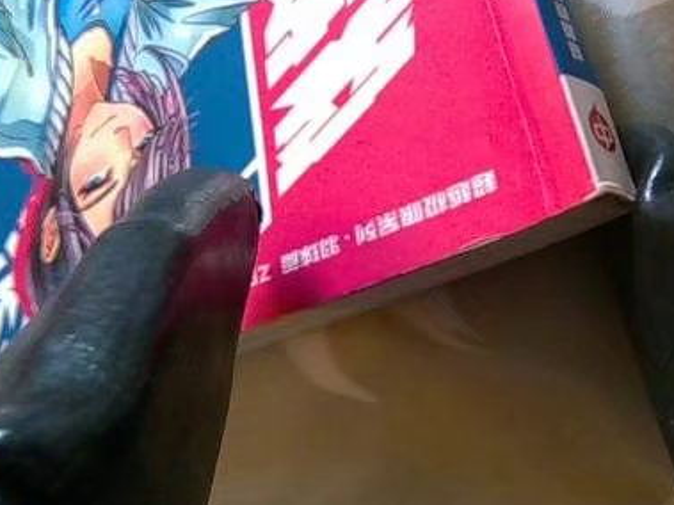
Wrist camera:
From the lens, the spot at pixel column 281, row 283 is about 112 millimetres away.
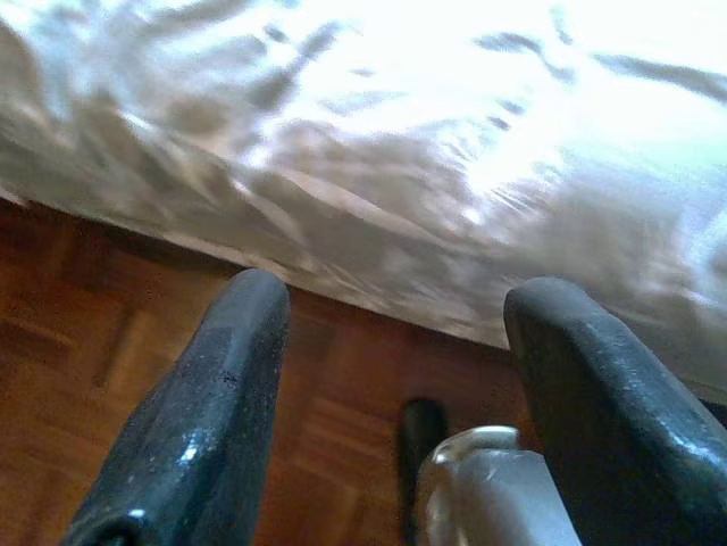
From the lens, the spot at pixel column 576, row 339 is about 74 millimetres away.
